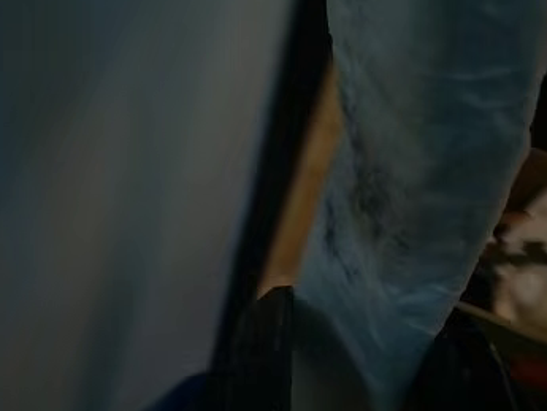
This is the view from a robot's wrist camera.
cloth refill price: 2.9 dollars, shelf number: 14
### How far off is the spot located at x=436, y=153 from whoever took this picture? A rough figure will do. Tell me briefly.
I'd estimate 0.07 meters.

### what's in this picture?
it's a dark, blurry close-up of pale bluish surfaces, one of them wrinkled with dark smudges, with a brownish strip between them and some clutter off to the right.

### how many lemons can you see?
there are zero lemons in view.

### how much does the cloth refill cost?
2.9 dollars

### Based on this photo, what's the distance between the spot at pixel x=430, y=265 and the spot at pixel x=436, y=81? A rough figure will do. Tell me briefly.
Roughly 0.02 meters.

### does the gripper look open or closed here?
it's too dark and blurry to tell for sure whether the gripper is open or closed.

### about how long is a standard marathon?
a marathon is about 42.2 kilometres, or 26.2 miles.

